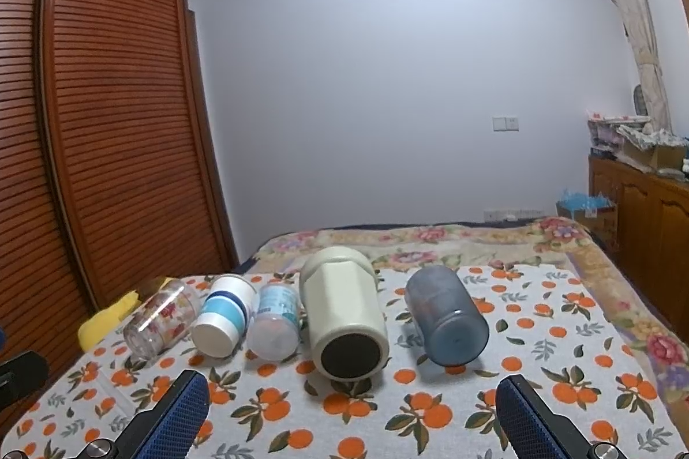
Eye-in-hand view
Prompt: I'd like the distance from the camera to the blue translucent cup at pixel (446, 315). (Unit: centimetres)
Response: 30.8 cm

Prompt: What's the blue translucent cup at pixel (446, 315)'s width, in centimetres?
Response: 5.9 cm

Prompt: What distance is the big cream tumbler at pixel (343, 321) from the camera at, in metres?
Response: 0.300 m

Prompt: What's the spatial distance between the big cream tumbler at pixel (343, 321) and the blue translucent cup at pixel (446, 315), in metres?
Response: 0.091 m

